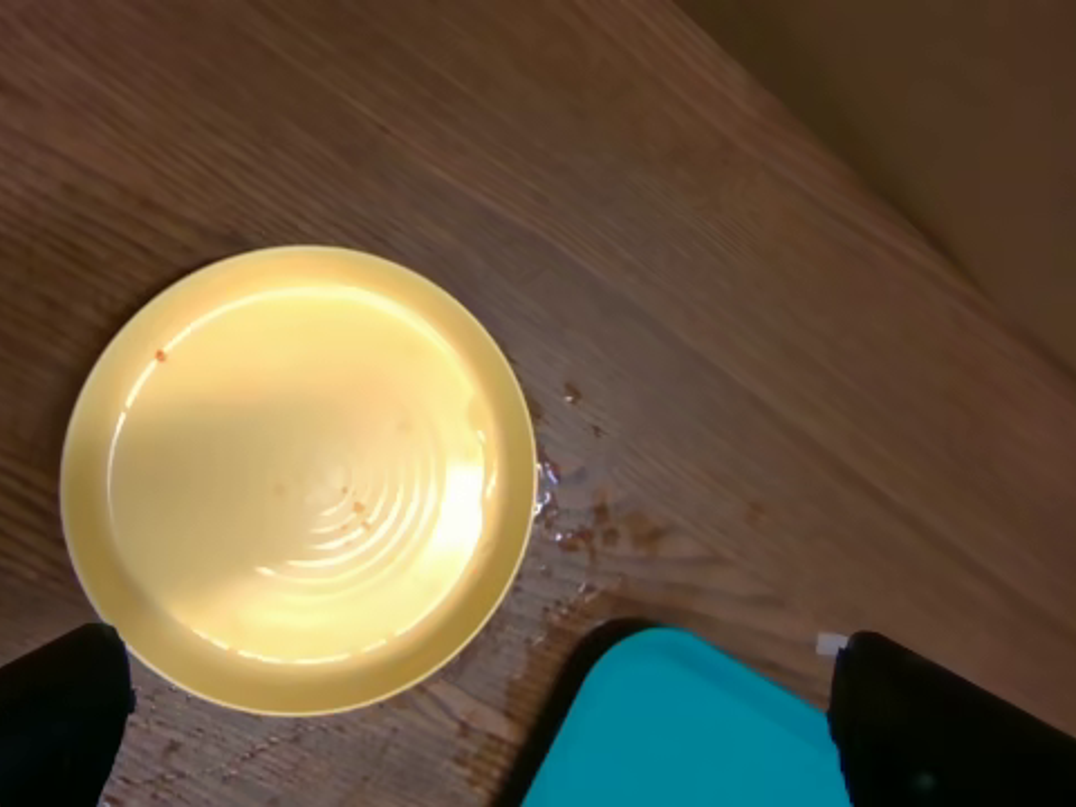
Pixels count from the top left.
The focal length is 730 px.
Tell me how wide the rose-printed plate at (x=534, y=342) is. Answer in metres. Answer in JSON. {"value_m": null}
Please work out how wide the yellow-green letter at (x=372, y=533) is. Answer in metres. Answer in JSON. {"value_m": null}
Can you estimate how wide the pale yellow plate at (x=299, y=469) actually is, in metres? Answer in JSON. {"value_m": 0.188}
